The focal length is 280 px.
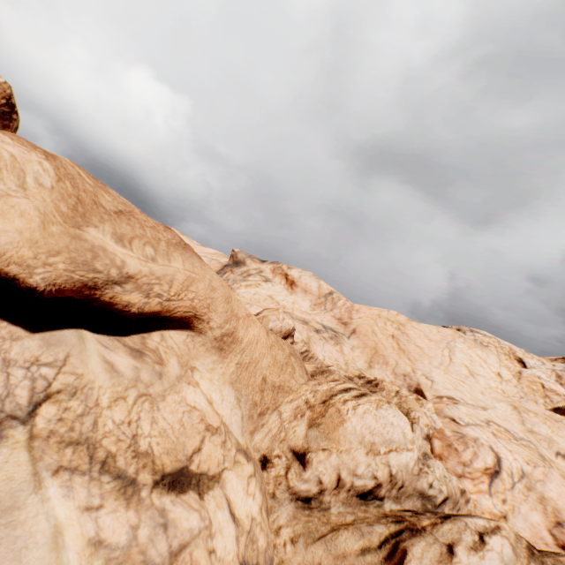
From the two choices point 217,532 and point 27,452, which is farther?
point 217,532

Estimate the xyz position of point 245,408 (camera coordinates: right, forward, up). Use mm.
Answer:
(-1171, 9031, -4022)

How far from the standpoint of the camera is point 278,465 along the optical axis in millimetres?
8828

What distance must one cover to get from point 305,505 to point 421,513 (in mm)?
3097

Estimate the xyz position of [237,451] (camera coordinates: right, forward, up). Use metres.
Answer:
(-1.28, 7.93, -4.75)

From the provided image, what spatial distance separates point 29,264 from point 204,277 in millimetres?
4139

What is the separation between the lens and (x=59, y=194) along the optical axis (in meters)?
6.55

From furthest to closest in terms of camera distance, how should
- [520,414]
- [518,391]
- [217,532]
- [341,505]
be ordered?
[518,391] → [520,414] → [341,505] → [217,532]

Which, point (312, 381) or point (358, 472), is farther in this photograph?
point (312, 381)

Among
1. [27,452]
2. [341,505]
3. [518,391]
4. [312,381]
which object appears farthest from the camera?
[518,391]

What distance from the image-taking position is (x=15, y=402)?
5.23m

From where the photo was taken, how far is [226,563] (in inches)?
207

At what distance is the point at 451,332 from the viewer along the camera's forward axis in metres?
24.7

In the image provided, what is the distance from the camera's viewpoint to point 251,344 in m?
9.87

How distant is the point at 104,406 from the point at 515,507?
17443 millimetres

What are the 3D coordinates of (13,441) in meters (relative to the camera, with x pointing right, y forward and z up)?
(-4.43, 4.66, -2.63)

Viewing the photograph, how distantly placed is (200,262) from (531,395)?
7676 centimetres

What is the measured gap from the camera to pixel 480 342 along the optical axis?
69.2 meters

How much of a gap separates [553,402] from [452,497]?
69222mm

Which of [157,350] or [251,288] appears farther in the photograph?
[251,288]

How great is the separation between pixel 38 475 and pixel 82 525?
104 cm

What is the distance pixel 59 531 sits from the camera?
3.82 meters

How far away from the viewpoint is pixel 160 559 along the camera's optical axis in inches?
178
